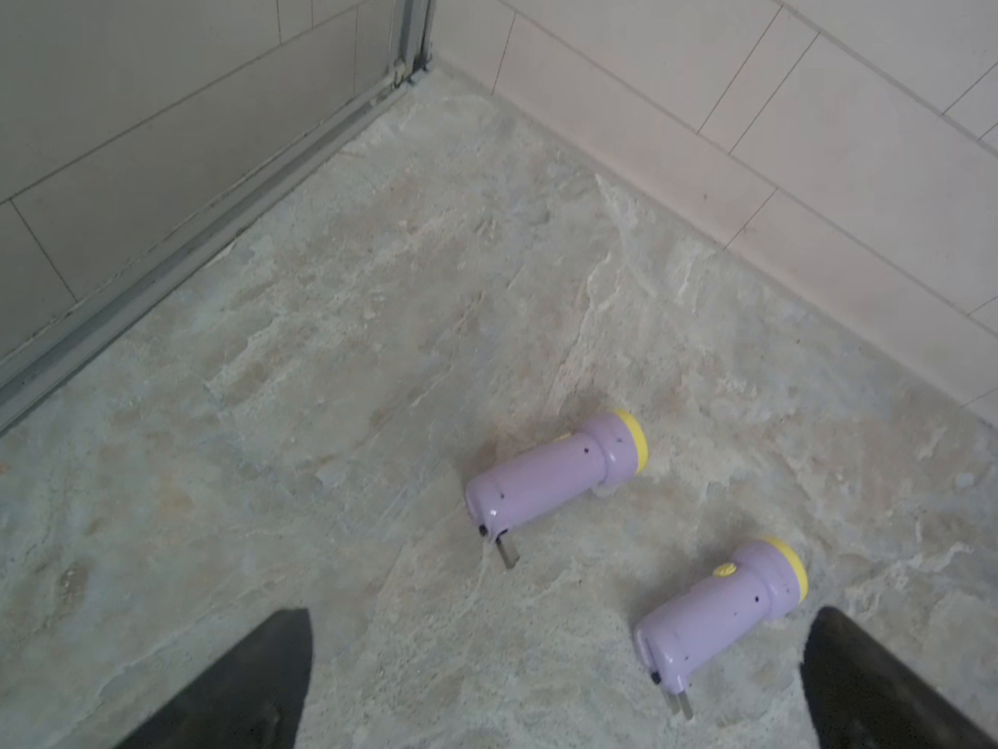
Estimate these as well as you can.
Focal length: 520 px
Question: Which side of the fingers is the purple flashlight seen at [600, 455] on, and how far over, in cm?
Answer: Right 2.9 centimeters.

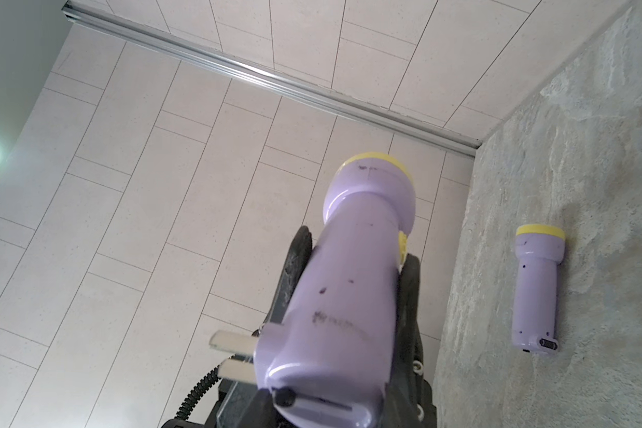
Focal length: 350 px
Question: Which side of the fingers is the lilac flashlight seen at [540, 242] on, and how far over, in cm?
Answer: Right 22.7 centimeters.

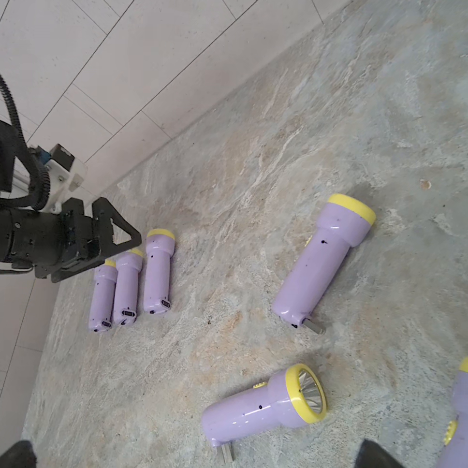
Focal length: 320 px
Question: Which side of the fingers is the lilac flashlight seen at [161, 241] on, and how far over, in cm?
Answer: Left 5.1 centimeters.

